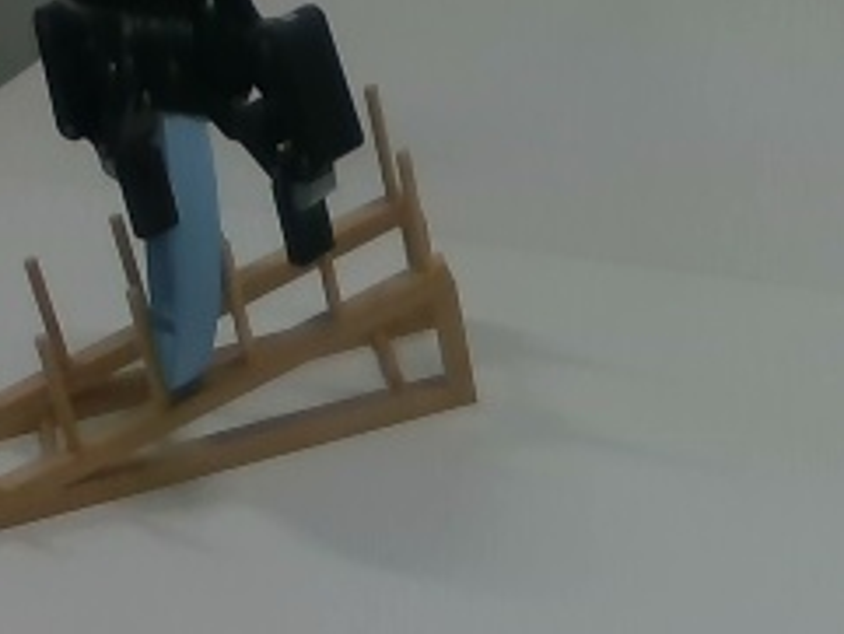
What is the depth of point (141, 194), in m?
0.901
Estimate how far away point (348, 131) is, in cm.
82.6
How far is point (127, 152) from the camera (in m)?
0.893
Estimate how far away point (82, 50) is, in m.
0.876
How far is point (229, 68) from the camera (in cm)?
82.3
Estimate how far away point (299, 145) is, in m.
0.817
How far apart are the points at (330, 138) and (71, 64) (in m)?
0.132
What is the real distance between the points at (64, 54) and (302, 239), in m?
0.131
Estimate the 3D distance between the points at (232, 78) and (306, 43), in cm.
3.8
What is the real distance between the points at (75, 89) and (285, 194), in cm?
11.5
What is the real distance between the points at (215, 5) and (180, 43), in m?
0.028
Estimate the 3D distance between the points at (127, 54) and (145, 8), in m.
0.041
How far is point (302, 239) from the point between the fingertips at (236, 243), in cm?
5.1
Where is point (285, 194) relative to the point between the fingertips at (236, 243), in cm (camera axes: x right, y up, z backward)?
2.7, 1.6, 5.1
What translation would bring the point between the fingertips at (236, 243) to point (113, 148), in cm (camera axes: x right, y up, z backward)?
-5.1, 3.9, 0.1
